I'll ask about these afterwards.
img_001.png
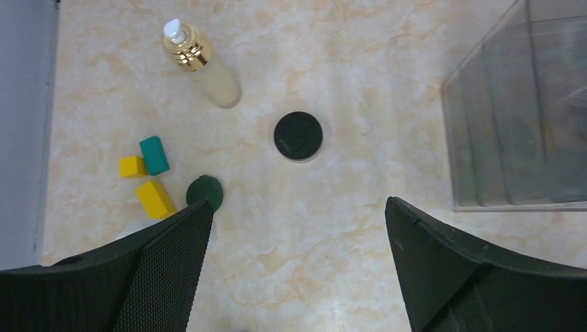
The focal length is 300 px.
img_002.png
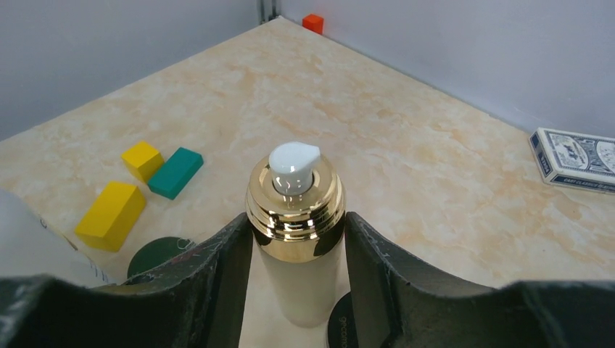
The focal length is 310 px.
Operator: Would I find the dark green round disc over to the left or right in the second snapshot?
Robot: left
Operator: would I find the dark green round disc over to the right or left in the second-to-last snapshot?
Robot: left
